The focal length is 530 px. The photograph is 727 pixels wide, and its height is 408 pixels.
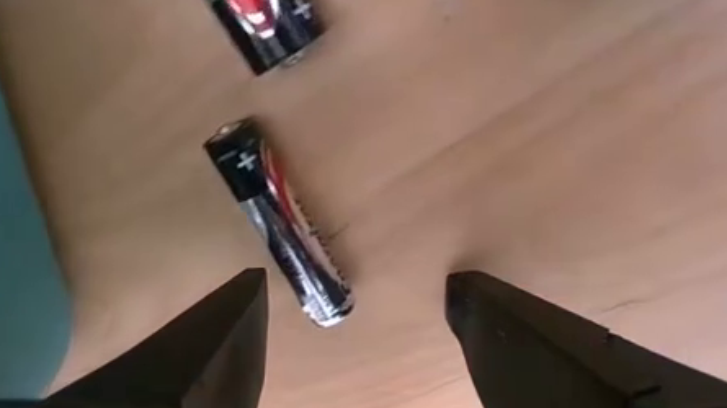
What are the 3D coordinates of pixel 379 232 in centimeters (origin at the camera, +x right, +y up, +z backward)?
(0.3, -0.5, -10.2)

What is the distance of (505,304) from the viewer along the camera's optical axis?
8.8 centimetres

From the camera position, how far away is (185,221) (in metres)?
0.105

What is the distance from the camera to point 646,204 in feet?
0.309

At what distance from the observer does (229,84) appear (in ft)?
0.299

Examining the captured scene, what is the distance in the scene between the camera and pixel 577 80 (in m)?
0.086

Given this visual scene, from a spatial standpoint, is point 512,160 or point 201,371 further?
point 512,160

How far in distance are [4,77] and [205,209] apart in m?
0.046

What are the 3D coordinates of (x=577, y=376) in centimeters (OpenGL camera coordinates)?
(2.6, -2.1, -6.7)

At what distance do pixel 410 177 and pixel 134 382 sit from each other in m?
0.057

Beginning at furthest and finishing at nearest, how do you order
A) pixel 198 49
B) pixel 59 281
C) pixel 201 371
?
pixel 59 281 > pixel 198 49 > pixel 201 371

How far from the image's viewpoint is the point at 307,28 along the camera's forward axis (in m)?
0.079

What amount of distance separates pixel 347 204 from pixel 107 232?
0.053 metres

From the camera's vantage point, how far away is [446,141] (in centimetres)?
9.2

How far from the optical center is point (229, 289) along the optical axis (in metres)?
0.091

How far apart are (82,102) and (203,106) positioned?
0.080 feet

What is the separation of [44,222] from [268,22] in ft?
0.235

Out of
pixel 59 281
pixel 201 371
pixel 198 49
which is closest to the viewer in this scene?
pixel 201 371

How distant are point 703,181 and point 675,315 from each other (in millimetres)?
27

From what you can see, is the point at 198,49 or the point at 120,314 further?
the point at 120,314

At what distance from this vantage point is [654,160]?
90 mm

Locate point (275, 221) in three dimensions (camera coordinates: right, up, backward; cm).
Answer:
(-1.6, -0.3, -9.6)

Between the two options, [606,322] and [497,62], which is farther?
[606,322]
